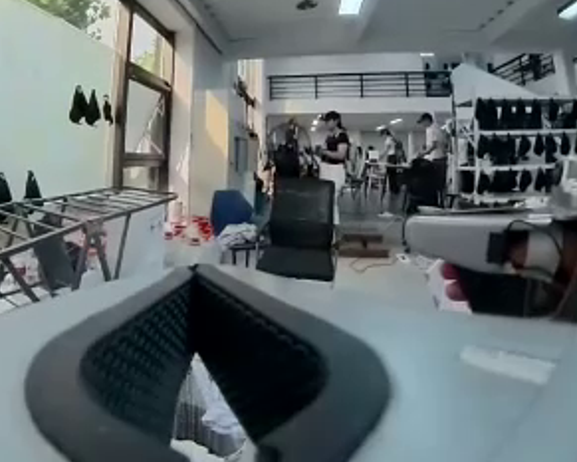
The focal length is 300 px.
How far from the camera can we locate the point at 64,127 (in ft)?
4.842

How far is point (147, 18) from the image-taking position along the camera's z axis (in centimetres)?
215.1

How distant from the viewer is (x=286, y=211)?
7.727ft

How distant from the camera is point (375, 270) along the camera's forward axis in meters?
3.332

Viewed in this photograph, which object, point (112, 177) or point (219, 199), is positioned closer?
point (112, 177)

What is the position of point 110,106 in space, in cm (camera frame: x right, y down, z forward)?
(-137.1, -92.3, 190.3)

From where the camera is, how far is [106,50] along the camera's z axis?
1.693 metres

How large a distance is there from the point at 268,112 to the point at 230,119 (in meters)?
2.178

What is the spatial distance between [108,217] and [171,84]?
97.30 inches

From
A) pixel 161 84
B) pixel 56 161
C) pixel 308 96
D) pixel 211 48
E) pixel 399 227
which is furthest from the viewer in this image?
pixel 308 96

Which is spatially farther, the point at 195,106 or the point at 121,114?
the point at 195,106

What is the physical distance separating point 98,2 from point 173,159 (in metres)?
1.787

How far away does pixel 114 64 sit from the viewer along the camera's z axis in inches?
72.15

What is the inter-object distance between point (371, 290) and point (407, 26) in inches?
126.99

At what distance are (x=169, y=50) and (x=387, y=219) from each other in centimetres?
374.7

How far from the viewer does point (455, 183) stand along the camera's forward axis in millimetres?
3941

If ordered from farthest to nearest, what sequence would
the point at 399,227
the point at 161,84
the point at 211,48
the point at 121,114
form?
the point at 399,227 > the point at 211,48 > the point at 161,84 > the point at 121,114

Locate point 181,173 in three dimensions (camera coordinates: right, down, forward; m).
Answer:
(-1.106, -0.570, 3.001)

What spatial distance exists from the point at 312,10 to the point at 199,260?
9.848 ft

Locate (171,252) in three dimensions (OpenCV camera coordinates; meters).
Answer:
(-0.855, 0.199, 2.213)

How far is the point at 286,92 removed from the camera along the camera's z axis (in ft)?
16.156

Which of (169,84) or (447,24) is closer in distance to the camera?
(169,84)

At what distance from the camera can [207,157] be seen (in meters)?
2.946
